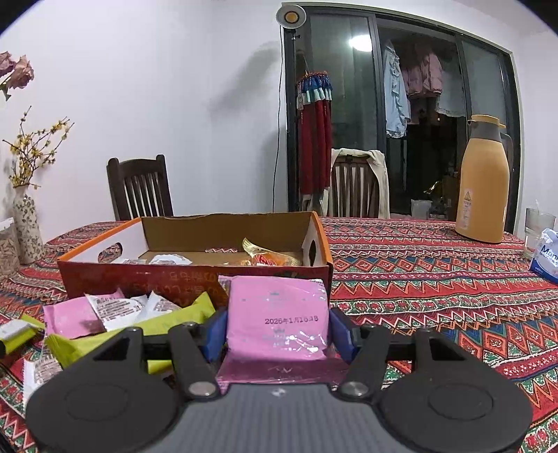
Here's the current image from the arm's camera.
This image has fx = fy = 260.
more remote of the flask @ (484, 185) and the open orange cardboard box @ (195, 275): the flask
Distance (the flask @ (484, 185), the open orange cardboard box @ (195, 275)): 0.62 m
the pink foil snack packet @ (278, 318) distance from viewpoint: 0.12 m
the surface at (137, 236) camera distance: 0.44 m
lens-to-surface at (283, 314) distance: 0.13 m
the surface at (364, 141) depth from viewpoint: 1.90 m
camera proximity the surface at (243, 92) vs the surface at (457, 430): the surface at (457, 430)
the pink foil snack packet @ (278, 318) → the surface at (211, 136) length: 2.03 m
